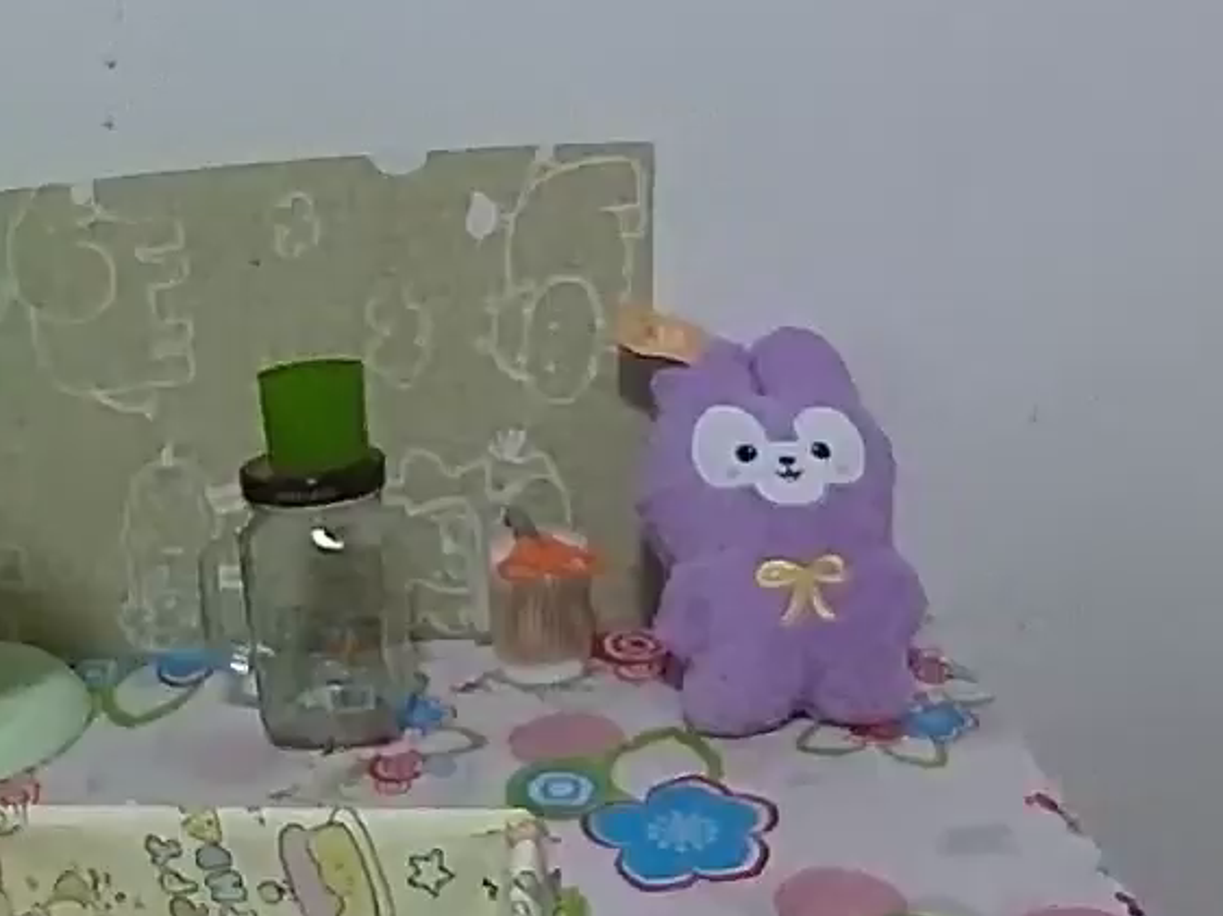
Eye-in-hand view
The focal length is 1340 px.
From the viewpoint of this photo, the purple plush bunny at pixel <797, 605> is 64 centimetres away.
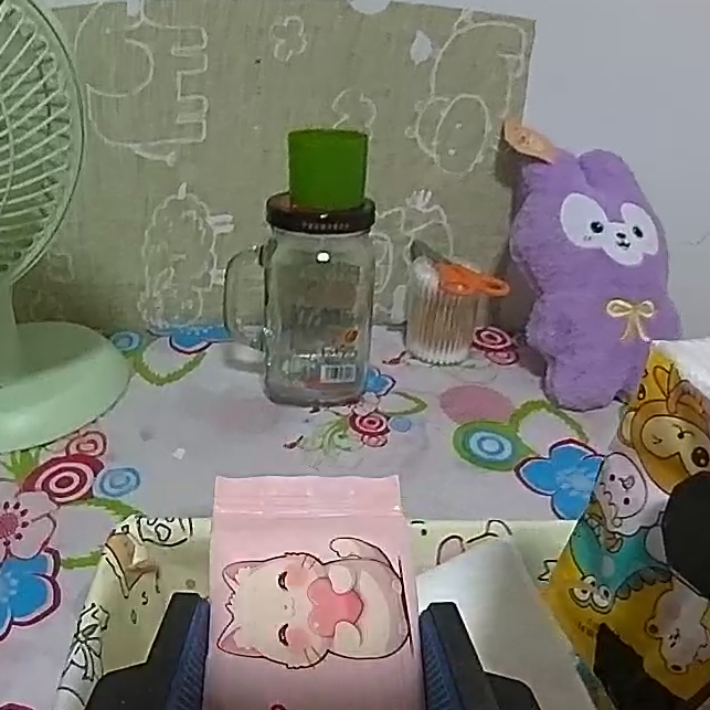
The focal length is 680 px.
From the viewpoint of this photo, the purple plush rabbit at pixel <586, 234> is 47 centimetres away.
